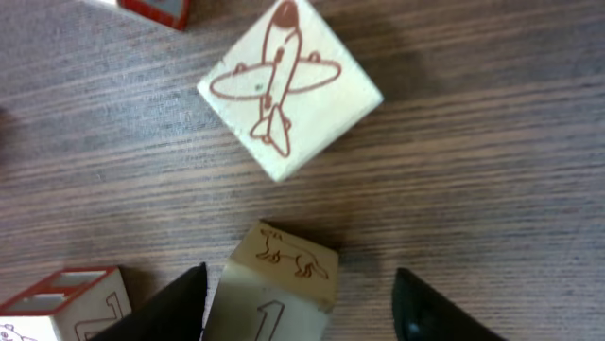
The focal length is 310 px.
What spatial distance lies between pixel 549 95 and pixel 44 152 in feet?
0.558

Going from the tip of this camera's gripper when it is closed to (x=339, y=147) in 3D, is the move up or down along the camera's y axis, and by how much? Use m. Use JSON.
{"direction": "up", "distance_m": 0.042}

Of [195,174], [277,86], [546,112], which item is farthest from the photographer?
[195,174]

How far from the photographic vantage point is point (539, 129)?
0.087 m

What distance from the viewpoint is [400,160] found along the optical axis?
0.313 ft

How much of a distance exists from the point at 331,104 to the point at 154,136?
2.80 inches

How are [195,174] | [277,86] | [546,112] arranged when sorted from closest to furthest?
[277,86], [546,112], [195,174]

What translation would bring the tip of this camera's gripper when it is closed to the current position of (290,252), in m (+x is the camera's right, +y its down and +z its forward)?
(-0.003, -0.010, -0.002)

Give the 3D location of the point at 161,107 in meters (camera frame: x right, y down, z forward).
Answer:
(-0.047, -0.021, 0.104)

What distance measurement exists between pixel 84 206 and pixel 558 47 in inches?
6.47

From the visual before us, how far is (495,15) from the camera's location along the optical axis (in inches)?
3.25

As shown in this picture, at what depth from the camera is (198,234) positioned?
4.44 inches

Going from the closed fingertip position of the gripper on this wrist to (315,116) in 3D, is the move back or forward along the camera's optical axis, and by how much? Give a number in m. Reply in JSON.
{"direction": "back", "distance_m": 0.029}

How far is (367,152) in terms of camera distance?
9.7 cm

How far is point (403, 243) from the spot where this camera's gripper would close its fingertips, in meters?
0.037

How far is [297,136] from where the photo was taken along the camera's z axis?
67mm

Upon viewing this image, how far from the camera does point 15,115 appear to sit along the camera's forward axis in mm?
113

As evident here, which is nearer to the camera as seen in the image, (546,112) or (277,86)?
(277,86)

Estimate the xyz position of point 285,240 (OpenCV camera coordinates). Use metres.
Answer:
(-0.005, 0.023, 0.100)

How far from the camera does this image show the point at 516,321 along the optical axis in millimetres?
101

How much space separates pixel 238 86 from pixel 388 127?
0.049 metres

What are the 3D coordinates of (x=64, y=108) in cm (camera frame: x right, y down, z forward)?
(-8.5, -2.2, 10.9)

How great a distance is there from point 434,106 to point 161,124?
3.49 inches

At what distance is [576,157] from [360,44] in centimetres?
7.0

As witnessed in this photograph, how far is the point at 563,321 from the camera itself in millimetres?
99

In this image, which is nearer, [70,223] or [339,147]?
[339,147]

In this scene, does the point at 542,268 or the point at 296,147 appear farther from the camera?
the point at 542,268
